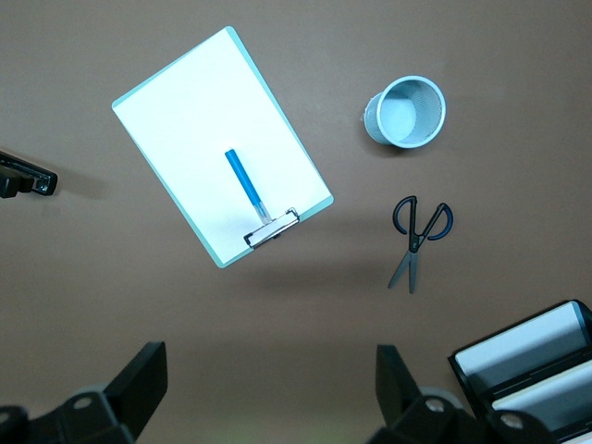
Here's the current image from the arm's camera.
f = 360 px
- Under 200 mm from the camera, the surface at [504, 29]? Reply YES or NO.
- NO
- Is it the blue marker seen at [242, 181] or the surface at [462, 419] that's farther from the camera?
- the blue marker seen at [242, 181]
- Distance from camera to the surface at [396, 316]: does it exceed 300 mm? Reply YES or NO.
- YES
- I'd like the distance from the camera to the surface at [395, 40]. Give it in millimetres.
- 533 mm
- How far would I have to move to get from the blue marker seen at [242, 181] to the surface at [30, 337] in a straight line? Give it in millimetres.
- 466 mm
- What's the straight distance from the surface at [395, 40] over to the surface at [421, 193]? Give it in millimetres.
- 237 mm
